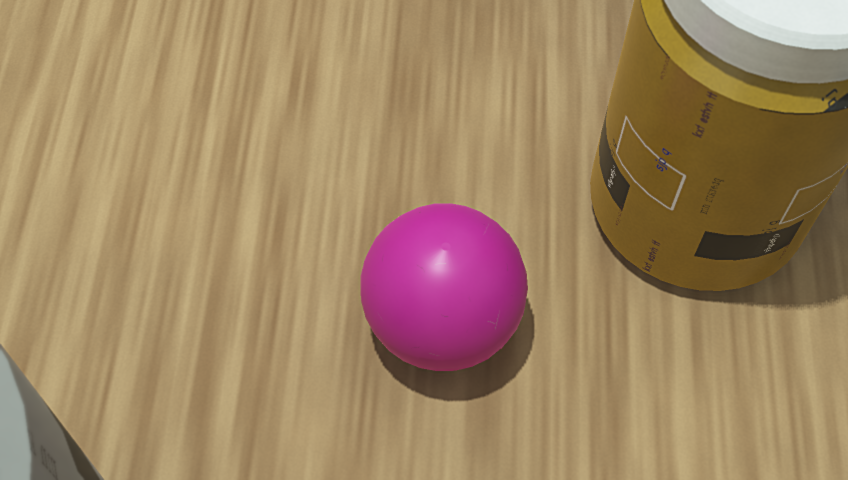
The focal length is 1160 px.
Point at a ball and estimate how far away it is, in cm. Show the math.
Position in the image: (443, 287)
Edges: (385, 227), (502, 345)
Size in the image = sqrt((502 - 385)^2 + (345 - 227)^2) = 166 px
Physical size ≈ 4.1 cm
Distance from the camera = focal length * physical size / size in the image = 1160 * 4.1 / 166 = 28.7 cm
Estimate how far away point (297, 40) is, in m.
0.362
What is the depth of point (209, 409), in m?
0.302
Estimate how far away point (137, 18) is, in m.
0.366
